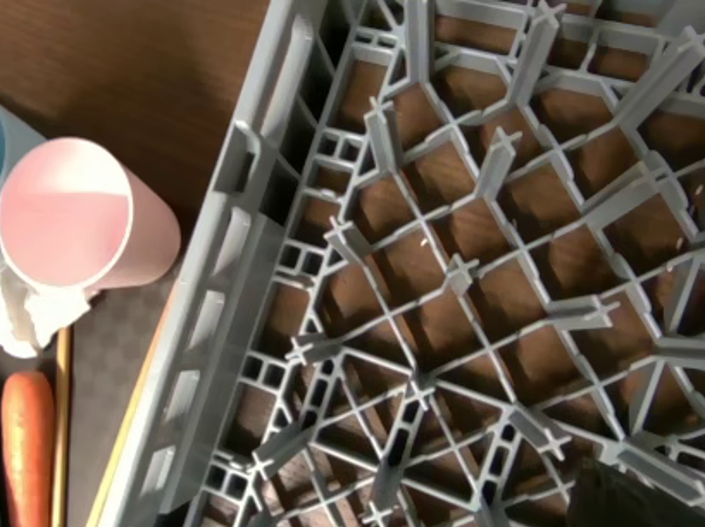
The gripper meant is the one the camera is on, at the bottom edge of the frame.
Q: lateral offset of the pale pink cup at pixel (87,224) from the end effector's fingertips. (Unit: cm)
Just about 11.4 cm to the left.
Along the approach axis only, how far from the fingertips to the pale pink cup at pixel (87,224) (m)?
Around 0.234 m forward.
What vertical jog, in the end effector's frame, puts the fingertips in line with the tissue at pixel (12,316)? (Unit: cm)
You'd move 7.8 cm down.
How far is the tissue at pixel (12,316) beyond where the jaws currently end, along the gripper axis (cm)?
It's 23.9 cm.
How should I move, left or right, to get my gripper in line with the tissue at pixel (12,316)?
left
